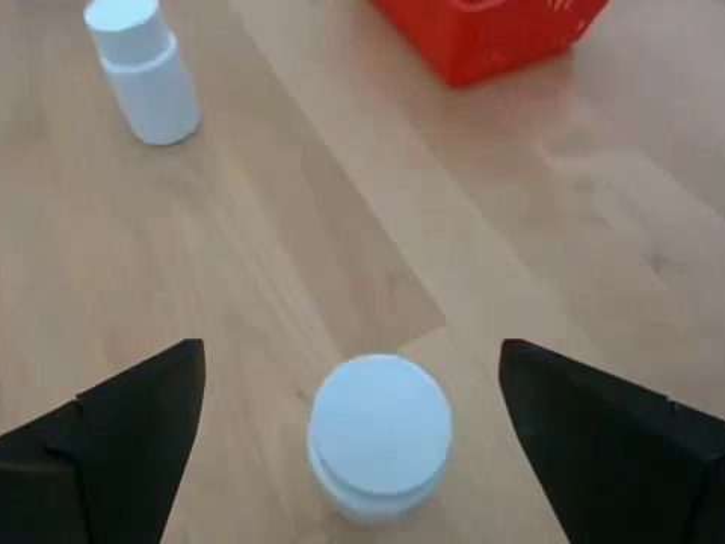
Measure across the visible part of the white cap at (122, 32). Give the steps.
True size ≈ 3.6 cm
Edges: (91, 32), (169, 32)
Size in the image = 169 - 91 = 78 px
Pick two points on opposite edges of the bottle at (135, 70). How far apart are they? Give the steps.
True size ≈ 3.7 cm
Edges: (109, 81), (178, 54)
Size in the image = √((178 - 109)² + (81 - 54)²) = 74 px
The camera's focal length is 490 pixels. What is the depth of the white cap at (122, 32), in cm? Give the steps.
Distance = focal length · true size / size in the image = 490 · 3.6 / 78 = 22.6 cm
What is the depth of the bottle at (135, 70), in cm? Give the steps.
Distance = focal length · true size / size in the image = 490 · 3.7 / 74 = 24.5 cm
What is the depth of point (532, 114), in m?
0.27
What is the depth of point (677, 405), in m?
0.07
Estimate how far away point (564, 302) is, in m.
0.21
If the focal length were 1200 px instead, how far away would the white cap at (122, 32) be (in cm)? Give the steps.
Distance = focal length · true size / size in the image = 1200 · 3.6 / 78 = 55.4 cm
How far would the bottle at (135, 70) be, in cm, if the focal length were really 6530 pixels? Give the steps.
Distance = focal length · true size / size in the image = 6530 · 3.7 / 74 = 326.5 cm
